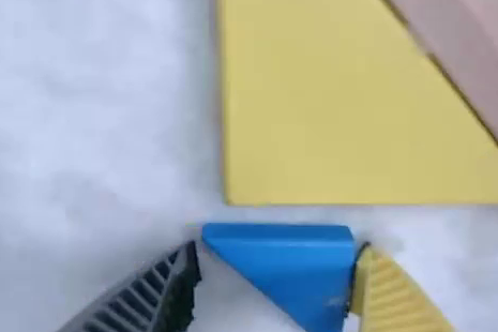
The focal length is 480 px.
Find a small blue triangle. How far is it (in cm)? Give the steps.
Pixel: (289, 277)
Edge pixels: (265, 295), (325, 225)
Apparent size = √((325 − 265)² + (295 − 225)²) = 92 px
Physical size ≈ 2.2 cm
Distance = focal length × physical size / apparent size = 480 × 2.2 / 92 = 11.5 cm
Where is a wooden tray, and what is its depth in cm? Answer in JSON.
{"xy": [477, 5], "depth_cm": 8.7}
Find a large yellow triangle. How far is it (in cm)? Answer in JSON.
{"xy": [327, 101], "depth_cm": 9.2}
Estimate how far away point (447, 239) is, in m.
0.12
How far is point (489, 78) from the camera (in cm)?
9.1
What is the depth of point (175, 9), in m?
0.09
